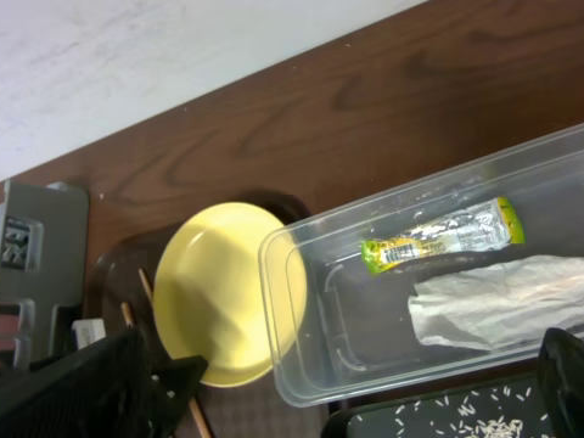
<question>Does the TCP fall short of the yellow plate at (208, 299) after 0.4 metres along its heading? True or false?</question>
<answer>false</answer>
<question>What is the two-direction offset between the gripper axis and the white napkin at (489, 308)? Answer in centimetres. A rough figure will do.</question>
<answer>12 centimetres to the right, 13 centimetres down</answer>
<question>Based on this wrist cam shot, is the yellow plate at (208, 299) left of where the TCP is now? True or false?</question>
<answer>true</answer>
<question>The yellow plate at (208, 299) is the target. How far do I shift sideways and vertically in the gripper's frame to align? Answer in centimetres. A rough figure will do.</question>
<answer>15 centimetres to the left, 20 centimetres down</answer>
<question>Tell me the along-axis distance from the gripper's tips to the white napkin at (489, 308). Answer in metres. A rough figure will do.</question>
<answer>0.19 metres</answer>
